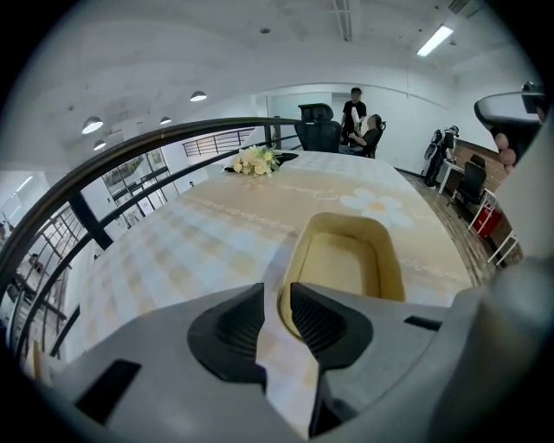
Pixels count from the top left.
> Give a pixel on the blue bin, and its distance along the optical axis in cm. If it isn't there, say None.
None
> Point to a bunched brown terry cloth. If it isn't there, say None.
None
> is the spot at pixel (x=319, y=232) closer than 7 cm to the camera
nope
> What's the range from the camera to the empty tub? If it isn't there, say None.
~14.3 cm
